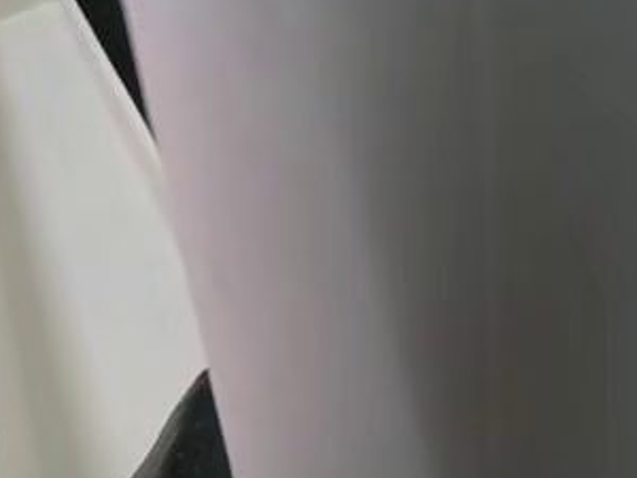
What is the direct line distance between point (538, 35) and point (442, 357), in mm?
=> About 19 millimeters, straight-line.
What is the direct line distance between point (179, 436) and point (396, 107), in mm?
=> About 38 millimeters, straight-line.
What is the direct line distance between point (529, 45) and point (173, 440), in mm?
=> About 45 millimeters, straight-line.
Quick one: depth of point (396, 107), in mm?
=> The camera is 45 millimeters from point (396, 107).
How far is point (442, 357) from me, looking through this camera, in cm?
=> I'd estimate 5.0 centimeters.
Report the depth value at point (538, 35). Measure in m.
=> 0.042 meters from the camera.
